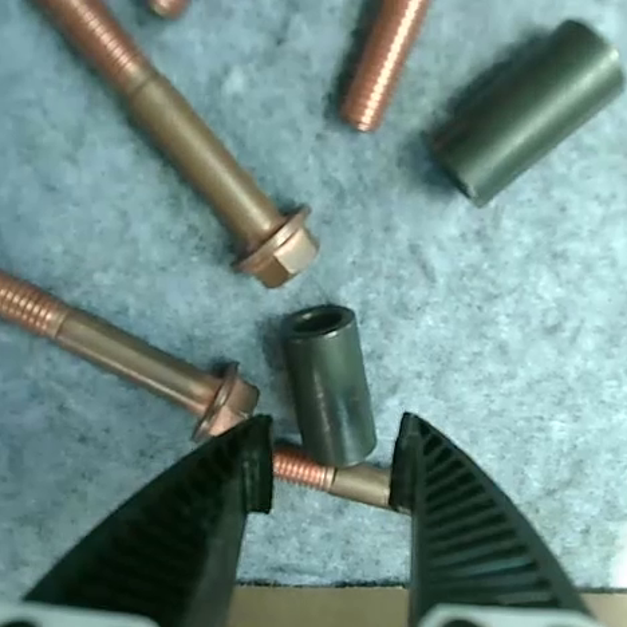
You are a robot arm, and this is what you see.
Input: Is the breadth of the black sleeve smaller than 3.6 centimeters?
Output: Yes
Input: The black sleeve — depth in centimeters? Digits only.
Output: 13.1
Input: Let me know the length of the black sleeve. (in centimeters) Digits only.
Output: 3.8
Input: Estimate depth: the bolt shank. (in centimeters) Digits only.
Output: 15.1
